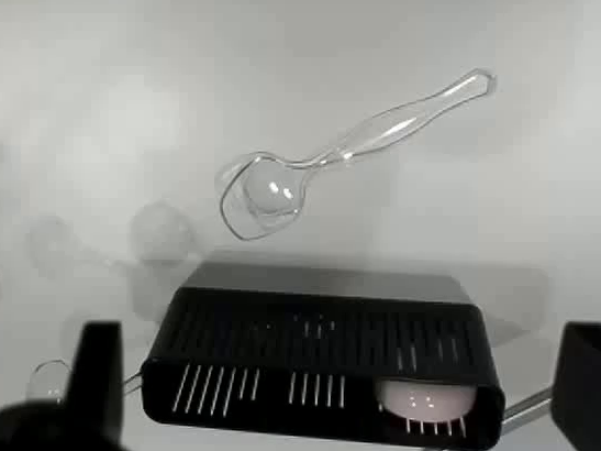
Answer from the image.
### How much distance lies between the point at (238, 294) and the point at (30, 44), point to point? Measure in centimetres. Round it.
Somewhere around 26 centimetres.

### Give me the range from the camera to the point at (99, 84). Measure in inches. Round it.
Somewhere near 24 inches.

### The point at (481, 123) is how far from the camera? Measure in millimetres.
It's 605 millimetres away.

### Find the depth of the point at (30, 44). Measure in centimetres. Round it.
Approximately 59 centimetres.

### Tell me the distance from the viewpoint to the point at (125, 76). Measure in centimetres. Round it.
It's 60 centimetres away.

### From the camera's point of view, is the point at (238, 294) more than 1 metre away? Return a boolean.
false

